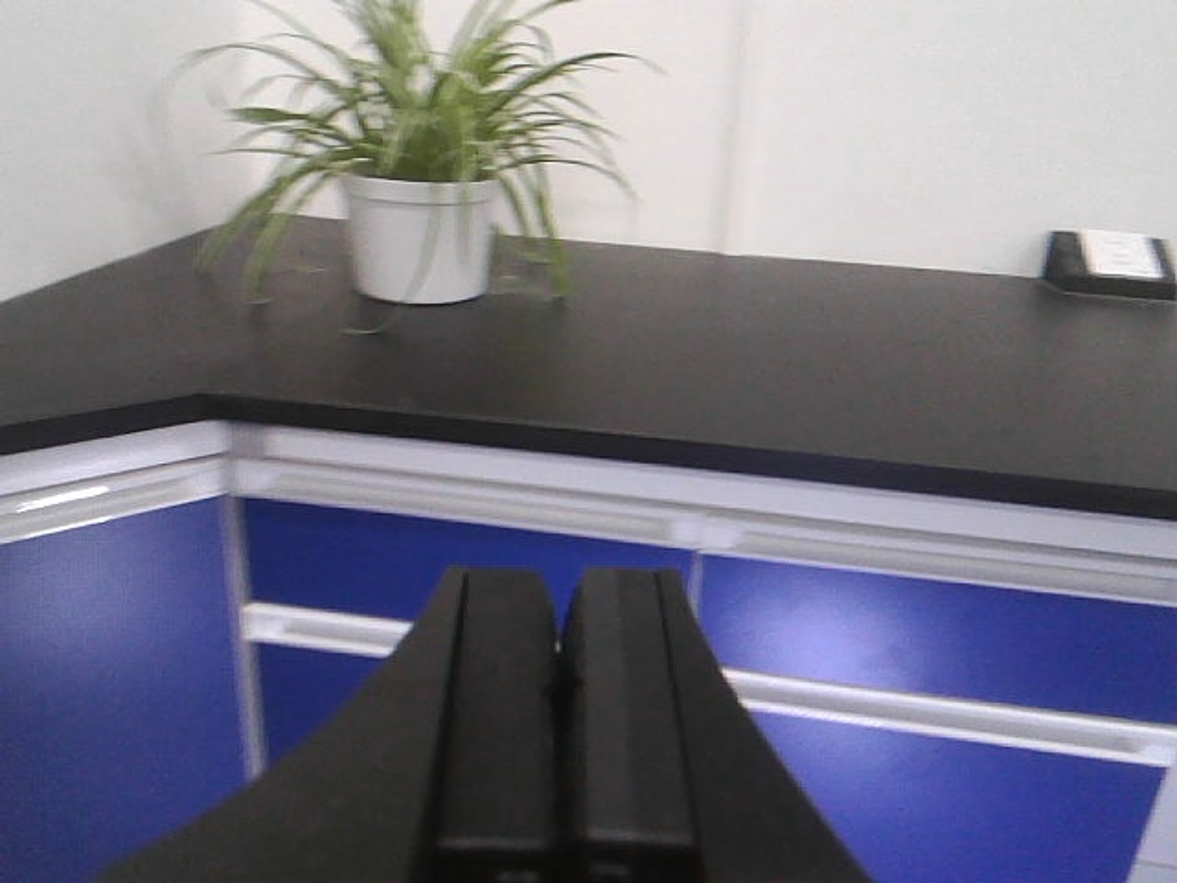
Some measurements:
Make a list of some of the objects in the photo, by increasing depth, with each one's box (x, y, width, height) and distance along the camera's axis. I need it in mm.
1. potted green plant: [195, 0, 438, 304]; 915 mm
2. black and white device: [1043, 230, 134, 72]; 1211 mm

